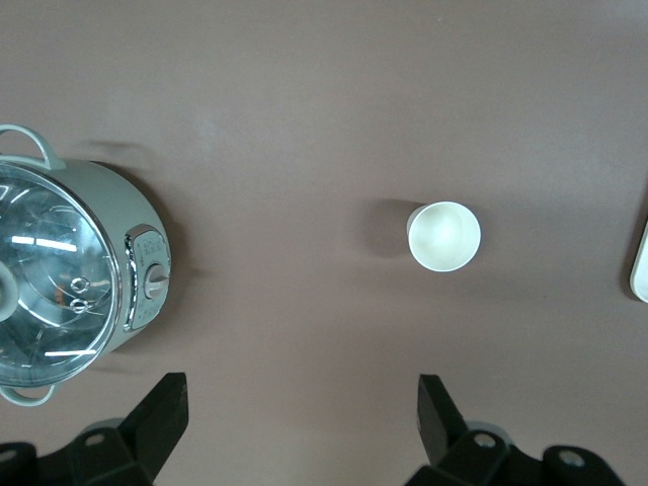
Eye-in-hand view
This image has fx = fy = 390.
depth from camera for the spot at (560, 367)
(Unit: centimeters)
Maybe 53.4 cm.
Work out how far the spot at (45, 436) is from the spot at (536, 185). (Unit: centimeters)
My estimate is 79.3 cm.
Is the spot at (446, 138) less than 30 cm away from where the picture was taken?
no
